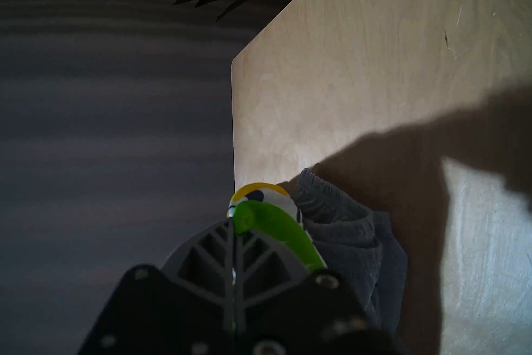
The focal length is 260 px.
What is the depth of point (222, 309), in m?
0.06
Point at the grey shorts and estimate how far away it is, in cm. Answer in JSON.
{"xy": [349, 241], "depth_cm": 18.1}
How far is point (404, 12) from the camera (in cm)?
17.4
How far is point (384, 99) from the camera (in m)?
0.20
